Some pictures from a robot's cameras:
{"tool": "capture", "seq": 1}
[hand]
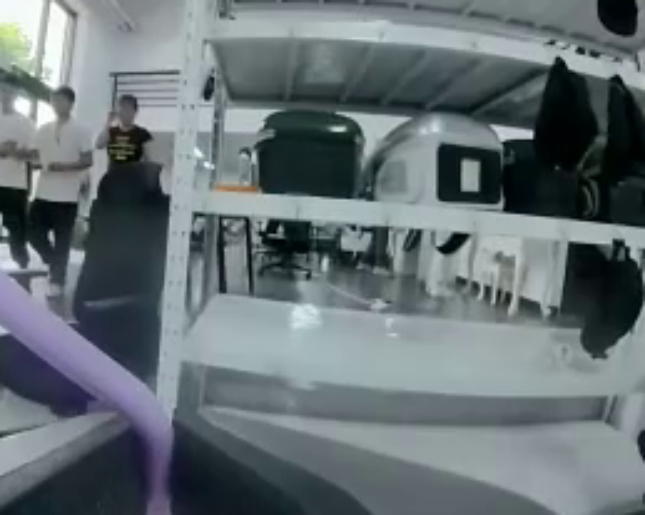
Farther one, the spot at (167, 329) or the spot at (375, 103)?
The spot at (375, 103).

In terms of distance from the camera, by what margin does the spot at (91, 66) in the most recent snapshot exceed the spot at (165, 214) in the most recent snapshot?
Roughly 3.45 m.

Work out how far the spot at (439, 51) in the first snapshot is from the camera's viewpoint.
Roughly 0.88 m.

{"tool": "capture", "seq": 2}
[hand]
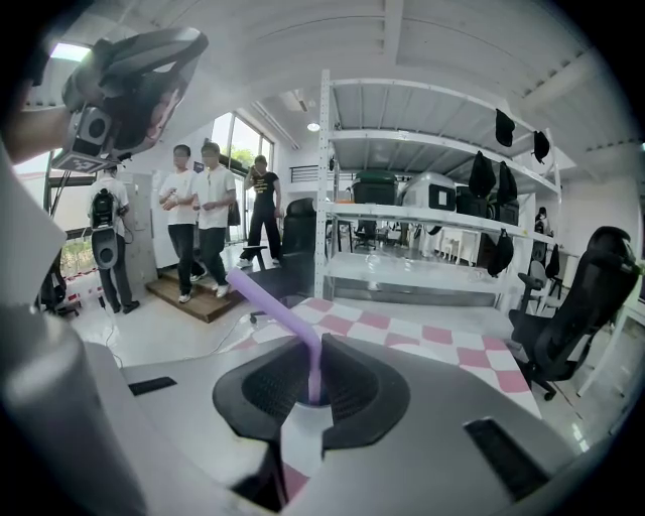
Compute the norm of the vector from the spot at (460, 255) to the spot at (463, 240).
Roughly 0.34 m.

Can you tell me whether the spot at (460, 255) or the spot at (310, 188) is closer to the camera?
The spot at (460, 255).

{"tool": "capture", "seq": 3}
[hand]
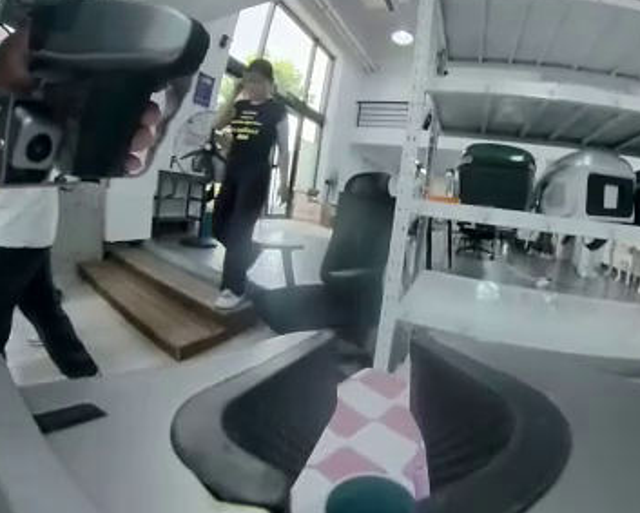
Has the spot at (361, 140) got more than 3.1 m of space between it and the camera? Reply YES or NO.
YES.

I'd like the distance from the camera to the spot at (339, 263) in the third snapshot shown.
Roughly 1.50 m.

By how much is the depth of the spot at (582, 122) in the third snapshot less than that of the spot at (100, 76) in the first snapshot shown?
4.17 m.

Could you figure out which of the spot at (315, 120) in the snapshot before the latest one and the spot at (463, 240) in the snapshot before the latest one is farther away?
The spot at (315, 120) in the snapshot before the latest one.

